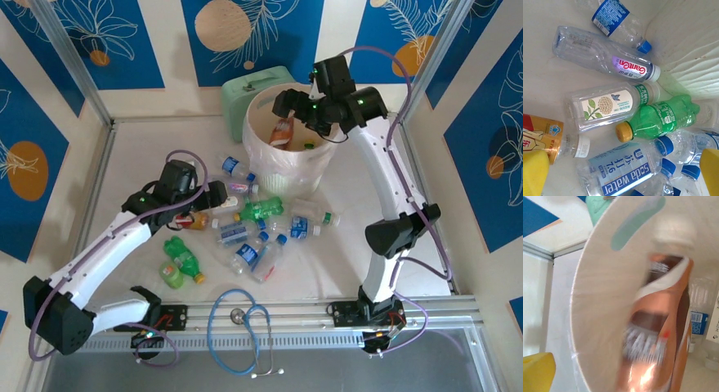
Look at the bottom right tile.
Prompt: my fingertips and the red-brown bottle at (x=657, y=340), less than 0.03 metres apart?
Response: no

